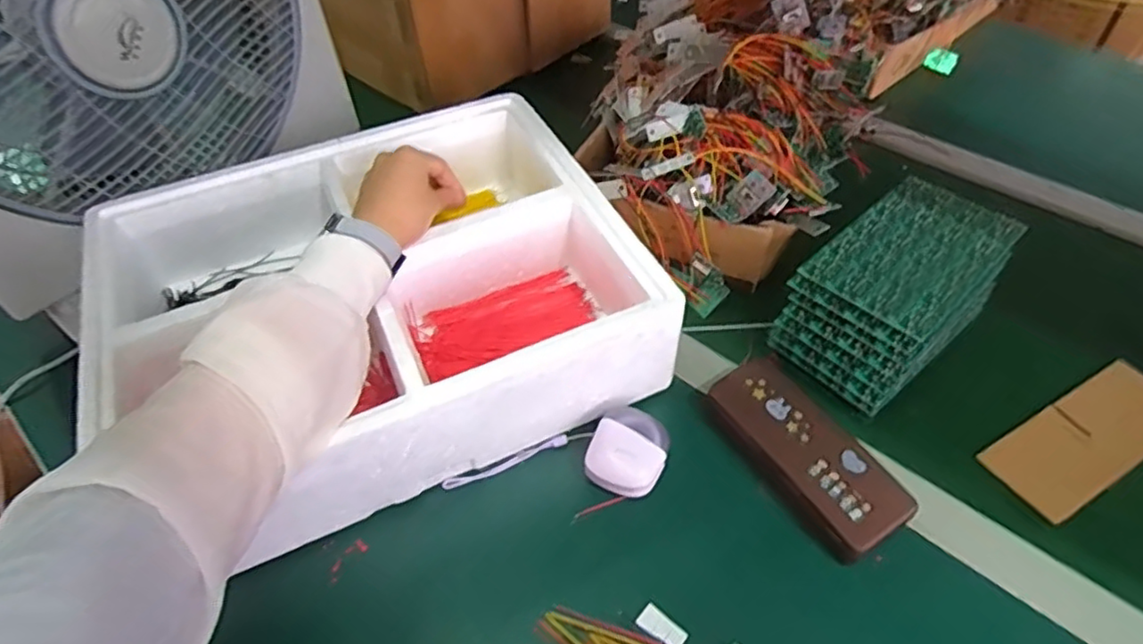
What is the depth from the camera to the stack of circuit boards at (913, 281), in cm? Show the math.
Edge pixels: (974, 202), (804, 372)
Real size across the view ~ 20.4 cm
Size in pixels = sqrt((974 - 804)**2 + (372 - 202)**2) = 240 px
Focal length ~ 640 px
Depth = focal length * real size / size in pixels = 640 * 20.4 / 240 = 54.4 cm
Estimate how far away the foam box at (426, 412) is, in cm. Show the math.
Edge pixels: (78, 444), (615, 208)
Real size across the view ~ 49.3 cm
Size in pixels = sqrt((615 - 78)**2 + (444 - 208)**2) = 587 px
Depth = focal length * real size / size in pixels = 640 * 49.3 / 587 = 53.8 cm
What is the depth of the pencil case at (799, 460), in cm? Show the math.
Edge pixels: (726, 375), (885, 538)
Real size across the view ~ 16.8 cm
Size in pixels = sqrt((885 - 726)**2 + (538 - 375)**2) = 228 px
Depth = focal length * real size / size in pixels = 640 * 16.8 / 228 = 47.2 cm
